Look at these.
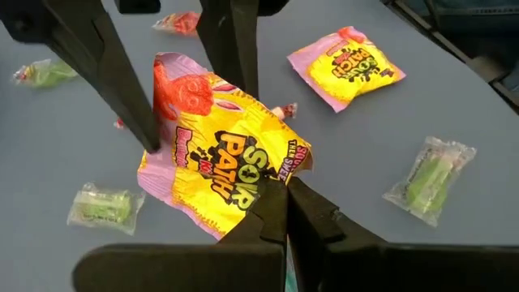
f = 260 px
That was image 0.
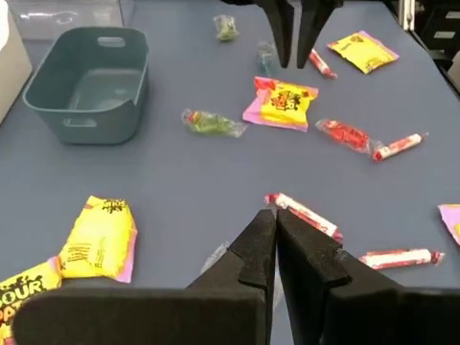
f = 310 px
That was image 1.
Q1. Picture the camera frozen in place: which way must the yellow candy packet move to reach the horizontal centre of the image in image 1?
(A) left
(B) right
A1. B

